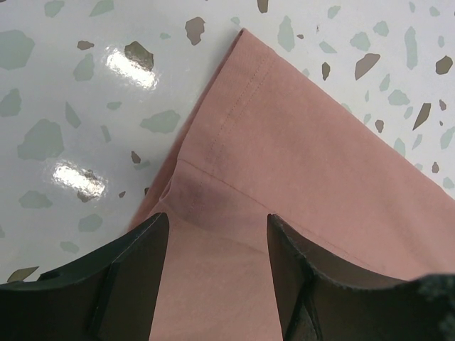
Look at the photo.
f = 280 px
Compared with the fingertips, the pink cloth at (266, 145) sits off to the side by 33 mm to the right.
The forward offset of the pink cloth from the gripper's fingertips along the tool axis is 68 mm.
